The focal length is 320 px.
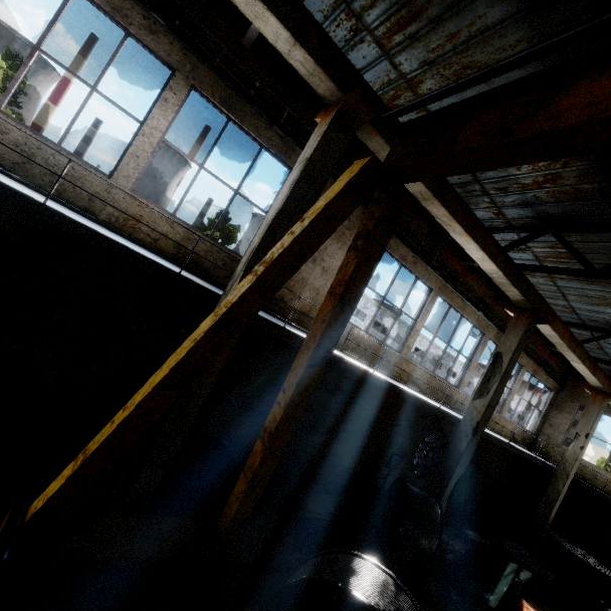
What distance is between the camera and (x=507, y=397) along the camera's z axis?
15717 millimetres

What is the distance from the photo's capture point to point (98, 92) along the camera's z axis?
609cm

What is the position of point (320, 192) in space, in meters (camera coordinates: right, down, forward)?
(0.24, -1.85, 5.25)

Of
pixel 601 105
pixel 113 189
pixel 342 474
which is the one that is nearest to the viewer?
pixel 601 105

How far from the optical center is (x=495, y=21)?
4740 millimetres

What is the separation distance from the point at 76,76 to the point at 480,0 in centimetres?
687

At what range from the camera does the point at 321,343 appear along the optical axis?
4.40m

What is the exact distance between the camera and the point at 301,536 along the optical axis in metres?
6.98

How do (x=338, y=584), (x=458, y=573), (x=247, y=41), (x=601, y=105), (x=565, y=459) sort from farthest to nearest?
(x=565, y=459) → (x=458, y=573) → (x=247, y=41) → (x=338, y=584) → (x=601, y=105)

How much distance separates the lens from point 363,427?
11.3 metres

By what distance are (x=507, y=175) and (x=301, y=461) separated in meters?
9.75

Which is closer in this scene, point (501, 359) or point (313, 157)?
point (313, 157)

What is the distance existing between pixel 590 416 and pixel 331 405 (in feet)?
37.8

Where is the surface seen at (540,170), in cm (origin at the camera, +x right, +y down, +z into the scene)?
(503, -290, 685)

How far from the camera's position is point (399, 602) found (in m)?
3.68

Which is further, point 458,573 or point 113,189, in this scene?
point 458,573

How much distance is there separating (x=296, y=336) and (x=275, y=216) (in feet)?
7.75

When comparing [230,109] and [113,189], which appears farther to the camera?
[230,109]

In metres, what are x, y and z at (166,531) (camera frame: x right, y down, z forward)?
(-2.04, 3.31, 4.75)

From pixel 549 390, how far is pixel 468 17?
19530mm

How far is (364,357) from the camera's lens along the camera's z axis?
10612mm

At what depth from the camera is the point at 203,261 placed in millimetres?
7576

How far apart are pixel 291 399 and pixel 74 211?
18.3ft
